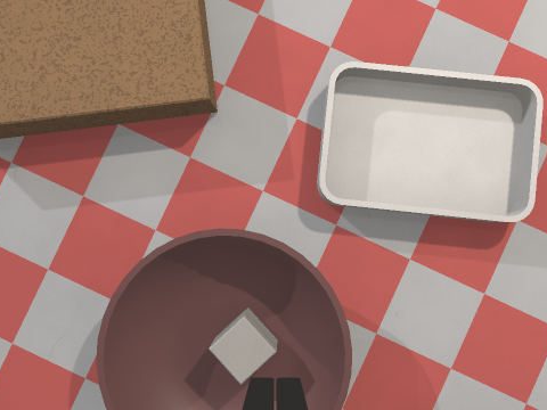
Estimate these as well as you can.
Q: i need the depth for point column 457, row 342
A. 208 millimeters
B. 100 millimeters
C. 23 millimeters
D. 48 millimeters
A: A. 208 millimeters
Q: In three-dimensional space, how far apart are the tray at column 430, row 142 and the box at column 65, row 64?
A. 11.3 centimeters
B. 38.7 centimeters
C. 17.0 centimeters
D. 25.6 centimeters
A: C. 17.0 centimeters
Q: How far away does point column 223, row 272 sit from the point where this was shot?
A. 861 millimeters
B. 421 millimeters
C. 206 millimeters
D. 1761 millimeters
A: C. 206 millimeters
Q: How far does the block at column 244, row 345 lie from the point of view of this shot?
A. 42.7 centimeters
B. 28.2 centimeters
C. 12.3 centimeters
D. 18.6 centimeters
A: D. 18.6 centimeters
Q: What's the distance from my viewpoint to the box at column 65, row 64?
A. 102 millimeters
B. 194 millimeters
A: B. 194 millimeters
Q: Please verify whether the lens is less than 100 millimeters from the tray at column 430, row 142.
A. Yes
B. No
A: B. No
